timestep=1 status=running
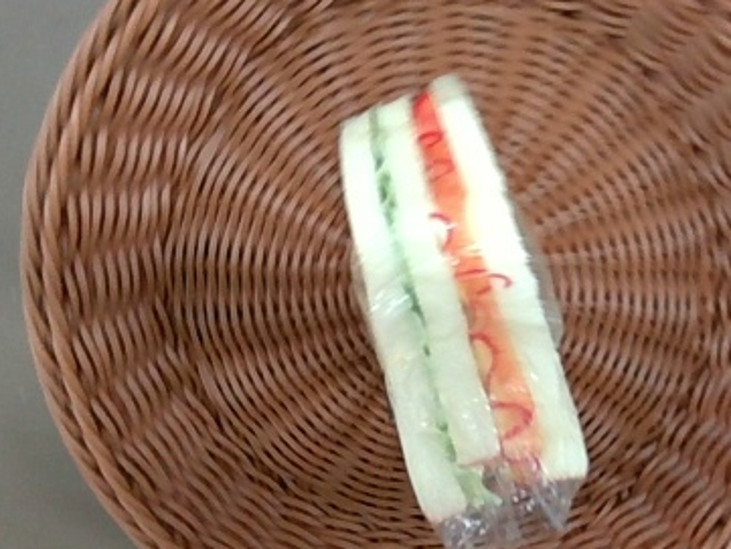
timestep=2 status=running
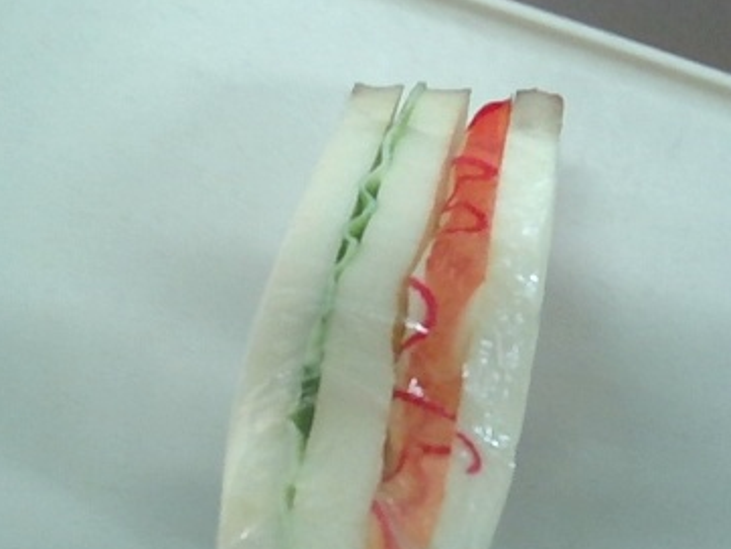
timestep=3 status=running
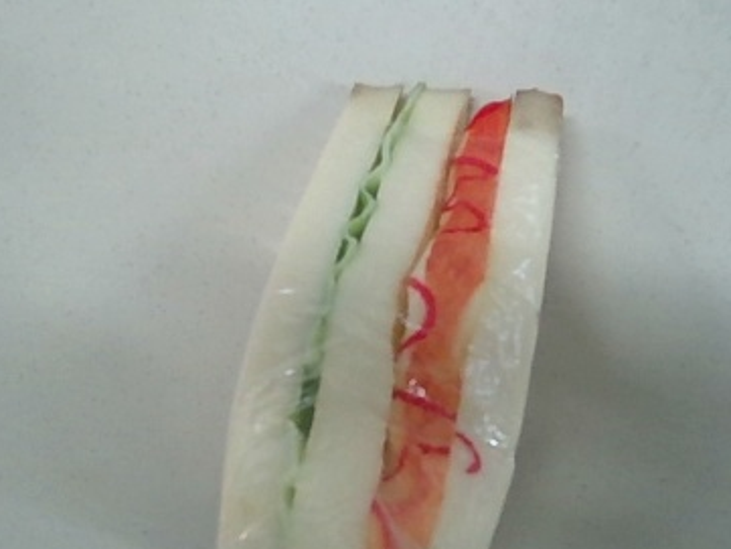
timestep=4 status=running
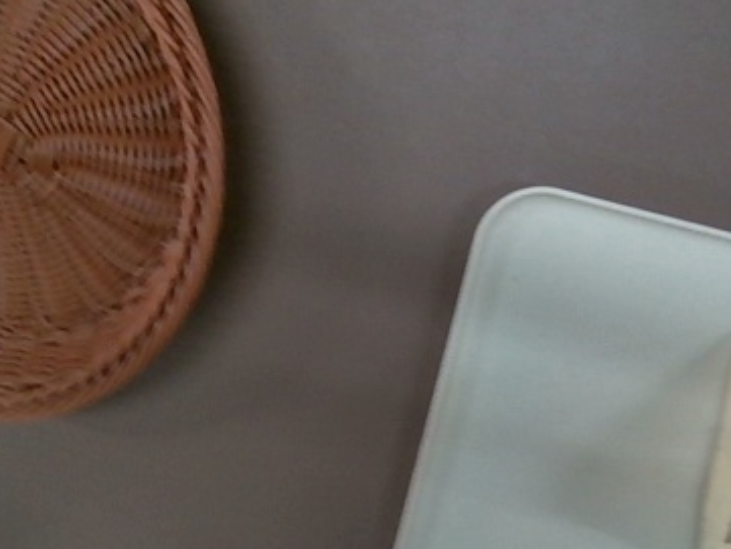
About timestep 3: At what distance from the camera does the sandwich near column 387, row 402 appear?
4.8in
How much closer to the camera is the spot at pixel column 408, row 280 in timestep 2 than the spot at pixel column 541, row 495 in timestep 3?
2.7in
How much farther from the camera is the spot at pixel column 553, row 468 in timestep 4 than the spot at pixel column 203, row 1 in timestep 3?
9.0in
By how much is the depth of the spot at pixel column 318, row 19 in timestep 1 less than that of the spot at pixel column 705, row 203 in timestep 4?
3.1in
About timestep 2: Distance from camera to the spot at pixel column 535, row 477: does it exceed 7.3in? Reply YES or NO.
YES
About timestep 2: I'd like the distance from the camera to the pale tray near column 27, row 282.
9.9in
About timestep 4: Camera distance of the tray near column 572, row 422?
16.4in
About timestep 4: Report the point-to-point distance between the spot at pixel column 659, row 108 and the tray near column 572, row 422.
6.6in
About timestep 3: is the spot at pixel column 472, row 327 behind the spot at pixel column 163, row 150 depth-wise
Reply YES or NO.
NO
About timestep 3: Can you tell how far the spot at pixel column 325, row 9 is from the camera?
7.5in
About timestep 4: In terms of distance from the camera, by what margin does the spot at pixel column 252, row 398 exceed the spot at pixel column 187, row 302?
2.6in
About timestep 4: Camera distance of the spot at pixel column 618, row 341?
15.8in
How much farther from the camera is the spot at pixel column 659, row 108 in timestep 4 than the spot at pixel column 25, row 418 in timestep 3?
6.0in
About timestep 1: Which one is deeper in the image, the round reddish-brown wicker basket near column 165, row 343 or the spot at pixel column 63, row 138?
the round reddish-brown wicker basket near column 165, row 343
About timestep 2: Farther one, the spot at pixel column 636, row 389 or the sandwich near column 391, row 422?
the spot at pixel column 636, row 389
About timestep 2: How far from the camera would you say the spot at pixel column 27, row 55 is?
9.4in
